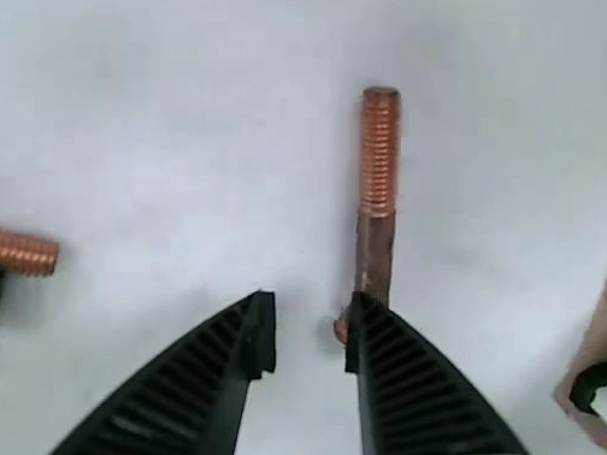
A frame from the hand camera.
Tell me the distance from the viewpoint to the surface at column 588, row 17. Use inches. Use a full sentence.
The range from the camera to the surface at column 588, row 17 is 5.6 inches.
Estimate depth: the surface at column 567, row 285. Use inches. Use a full sentence.
From the lens, the surface at column 567, row 285 is about 7.4 inches away.
How far from the camera would you say the white table seen at column 160, row 64 is in inches? Use a full sentence.
The distance between the lens and the white table seen at column 160, row 64 is 4.7 inches.
